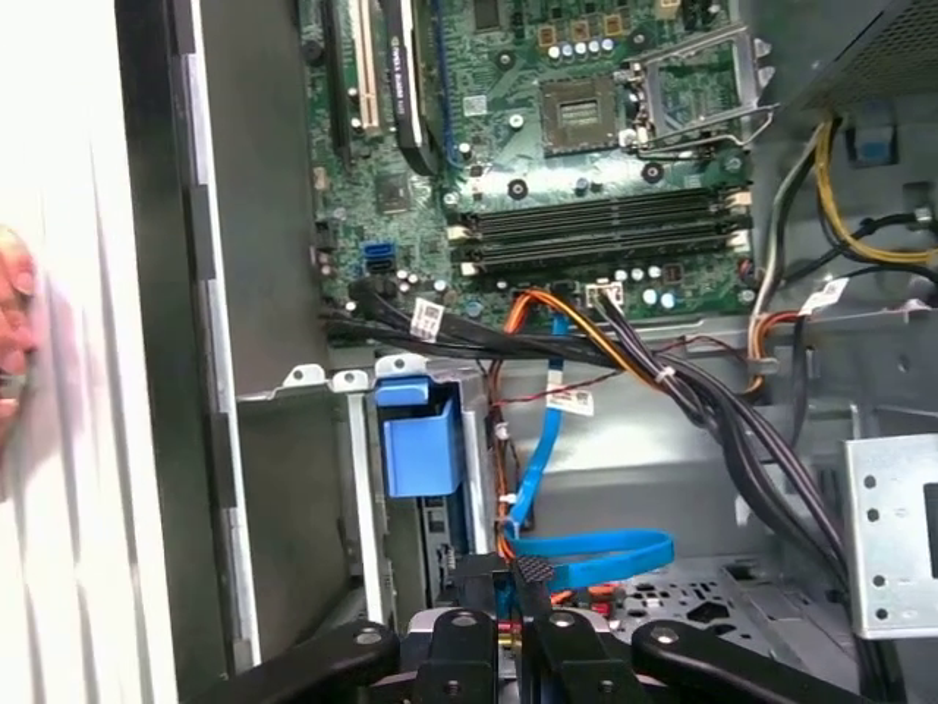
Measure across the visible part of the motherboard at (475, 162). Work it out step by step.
Real span ≈ 24.8 cm
Edge pixels: (311, 162), (748, 162)
Apparent span = 748 - 311 = 437 px
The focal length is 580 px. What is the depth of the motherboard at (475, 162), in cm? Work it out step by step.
Depth = focal length × real span / apparent span = 580 × 24.8 / 437 = 32.9 cm
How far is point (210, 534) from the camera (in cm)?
18.8
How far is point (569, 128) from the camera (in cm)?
32.7
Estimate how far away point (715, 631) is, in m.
0.270
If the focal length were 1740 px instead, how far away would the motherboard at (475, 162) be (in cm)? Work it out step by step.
Depth = focal length × real span / apparent span = 1740 × 24.8 / 437 = 98.7 cm
